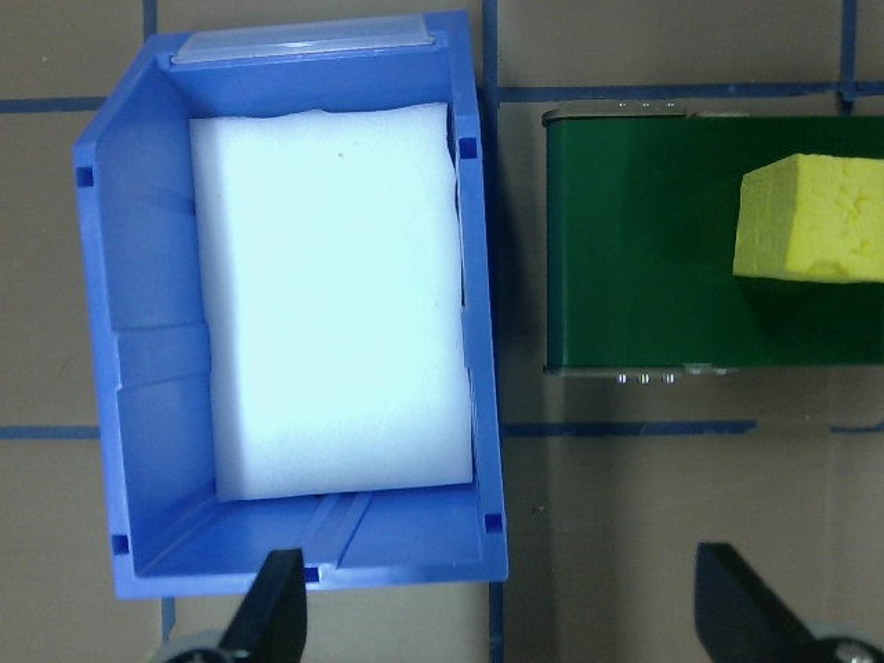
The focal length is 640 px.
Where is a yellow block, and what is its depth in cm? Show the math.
Position in the image: (811, 207)
Opposite edges: (808, 279), (815, 155)
Apparent size = √((815 - 808)² + (279 - 155)²) = 124 px
Physical size ≈ 5.3 cm
Distance from the camera = focal length · physical size / apparent size = 640 · 5.3 / 124 = 27.4 cm
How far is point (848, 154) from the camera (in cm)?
31.6
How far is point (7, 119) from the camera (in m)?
0.386
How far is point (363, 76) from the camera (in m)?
0.341
